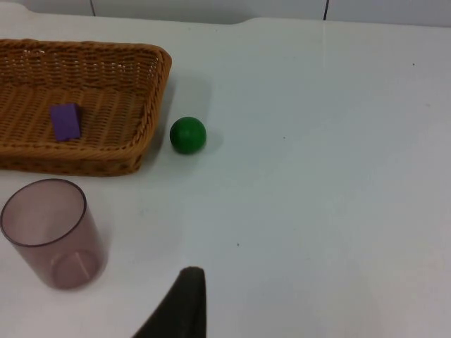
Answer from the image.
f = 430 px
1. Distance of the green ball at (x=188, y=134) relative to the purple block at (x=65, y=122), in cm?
My estimate is 15 cm.
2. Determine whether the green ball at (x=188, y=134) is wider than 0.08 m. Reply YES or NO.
NO.
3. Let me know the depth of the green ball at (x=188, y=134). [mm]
Looks like 508 mm.
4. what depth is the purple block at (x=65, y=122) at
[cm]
Maybe 52 cm.
